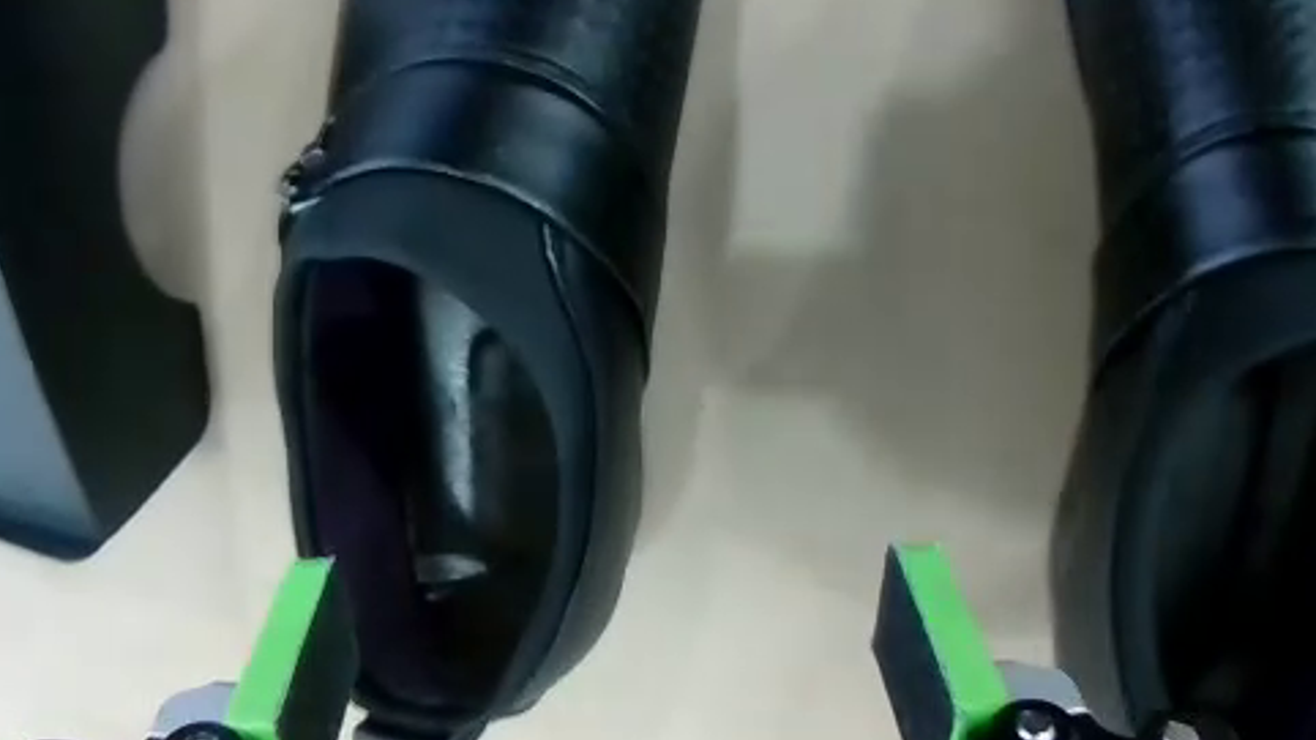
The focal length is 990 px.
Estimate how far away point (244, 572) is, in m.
0.311
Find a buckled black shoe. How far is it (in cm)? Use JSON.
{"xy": [476, 219], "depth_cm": 15.6}
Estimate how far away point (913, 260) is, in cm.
23.2
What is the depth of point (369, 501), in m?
0.195
